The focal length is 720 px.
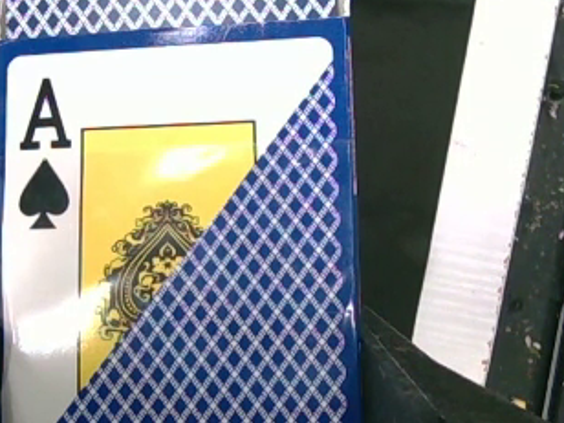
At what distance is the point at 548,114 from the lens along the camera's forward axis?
363mm

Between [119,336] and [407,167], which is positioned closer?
[119,336]

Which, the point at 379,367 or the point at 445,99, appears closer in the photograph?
the point at 379,367

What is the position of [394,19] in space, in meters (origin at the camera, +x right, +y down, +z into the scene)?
(0.056, -0.097, 0.373)

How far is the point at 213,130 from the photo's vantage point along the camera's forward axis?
12.4 cm

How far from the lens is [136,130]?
0.12 metres

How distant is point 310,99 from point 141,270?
0.04 metres

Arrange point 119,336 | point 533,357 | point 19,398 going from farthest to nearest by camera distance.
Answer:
point 533,357 > point 119,336 > point 19,398

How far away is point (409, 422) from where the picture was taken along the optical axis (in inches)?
3.72

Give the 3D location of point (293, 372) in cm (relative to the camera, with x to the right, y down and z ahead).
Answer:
(0.2, 2.4, 10.5)

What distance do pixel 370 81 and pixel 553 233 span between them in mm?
115

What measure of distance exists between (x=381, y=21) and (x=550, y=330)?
172 millimetres

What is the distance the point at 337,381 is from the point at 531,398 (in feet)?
0.84

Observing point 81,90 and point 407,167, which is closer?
point 81,90

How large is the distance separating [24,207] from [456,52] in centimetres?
29.0

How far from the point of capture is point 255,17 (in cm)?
13.2

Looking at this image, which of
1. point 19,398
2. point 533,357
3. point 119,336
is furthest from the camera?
point 533,357

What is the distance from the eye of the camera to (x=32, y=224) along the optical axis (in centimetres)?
12.2

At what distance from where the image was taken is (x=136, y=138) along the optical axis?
124 mm

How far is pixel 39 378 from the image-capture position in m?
0.10

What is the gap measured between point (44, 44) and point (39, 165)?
23 millimetres

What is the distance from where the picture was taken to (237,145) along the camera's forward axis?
124 mm

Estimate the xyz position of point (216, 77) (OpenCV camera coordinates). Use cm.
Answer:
(-1.2, -2.3, 12.6)
